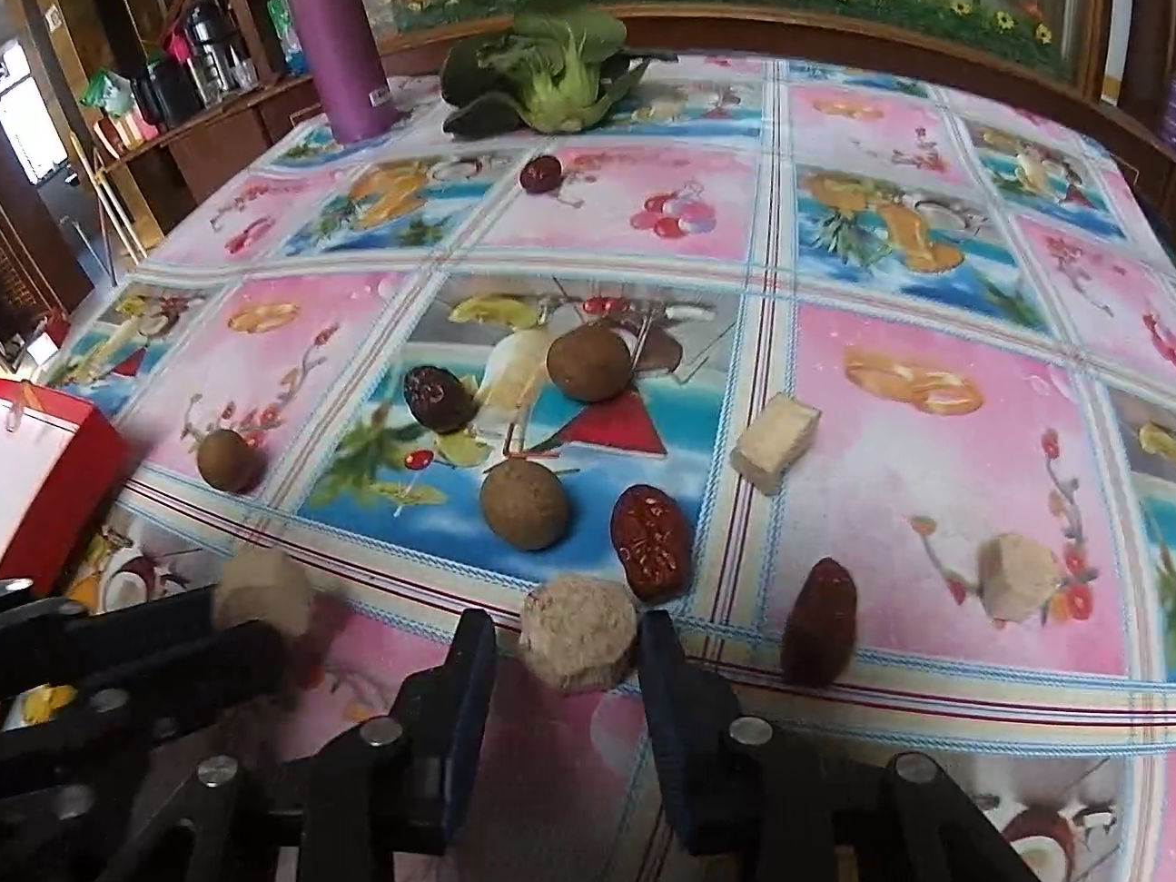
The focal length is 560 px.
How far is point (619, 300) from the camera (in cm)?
20.2
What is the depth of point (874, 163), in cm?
26.2
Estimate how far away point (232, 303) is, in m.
0.261
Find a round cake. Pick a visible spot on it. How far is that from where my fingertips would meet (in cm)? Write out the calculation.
Where the fingertips would meet: pixel (569, 634), depth ≈ 12.9 cm
Round cake: pixel (579, 629), depth ≈ 11.4 cm
Ahead = object depth - fingertip depth = 11.4 - 12.9 = -1.5 cm
Right of the fingertips ≈ 0.2 cm
Down from the fingertips ≈ -0.5 cm
Distance = sqrt(ahead^2 + right^2 + down^2) = sqrt((-1.5)^2 + 0.2^2 + (-0.5)^2) = 1.6 cm
